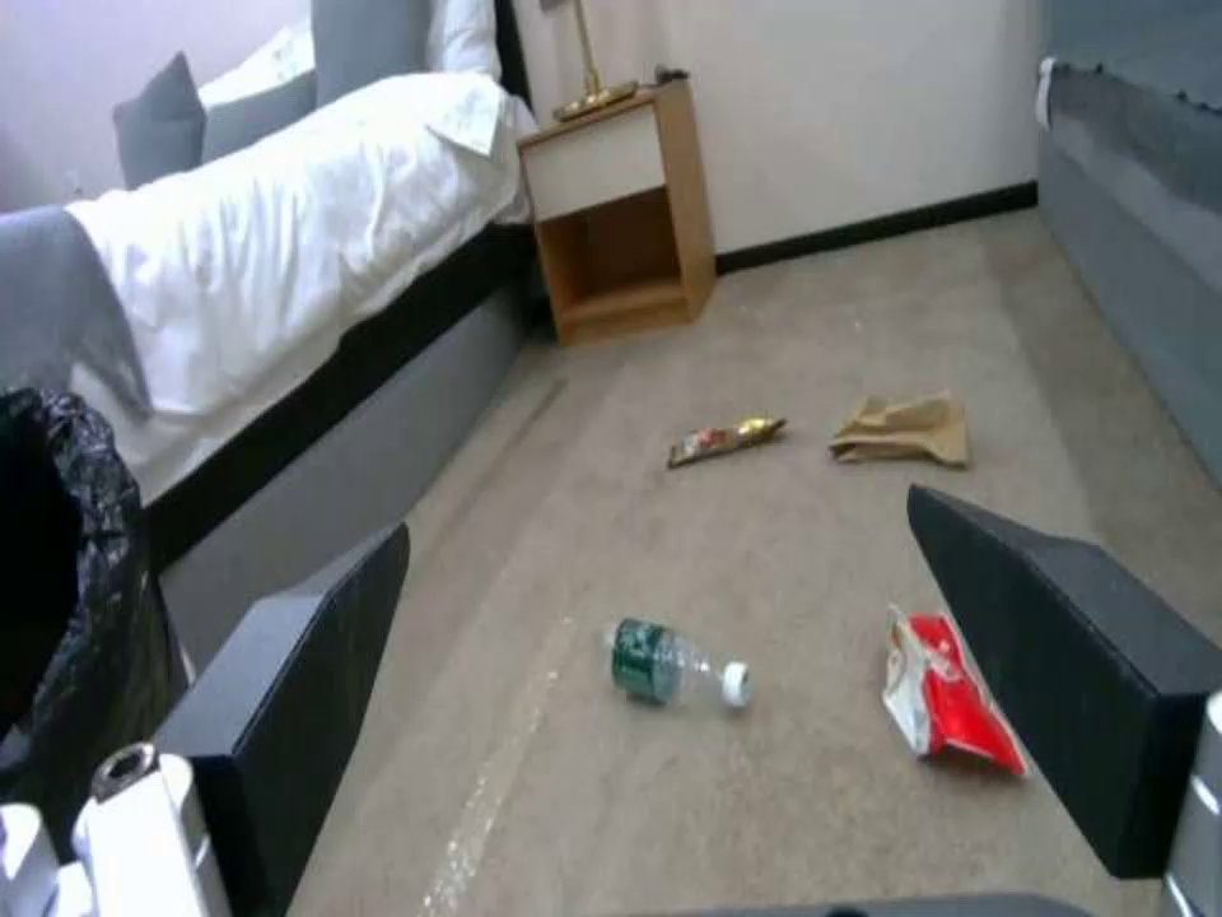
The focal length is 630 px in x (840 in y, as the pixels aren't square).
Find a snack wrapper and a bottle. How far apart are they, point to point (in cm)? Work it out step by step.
Snack wrapper: at (758, 431), depth ≈ 104.2 cm
Bottle: at (660, 664), depth ≈ 66.3 cm
Gap in the image plane ≈ 27.2 cm
Depth gap = 104.2 - 66.3 = 37.9 cm
Total distance = √(gap in the image plane² + depth gap²) = √(27.2² + 37.9²) = 46.7 cm
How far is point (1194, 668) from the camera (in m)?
0.075
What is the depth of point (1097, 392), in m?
0.882
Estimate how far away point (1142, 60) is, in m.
0.848
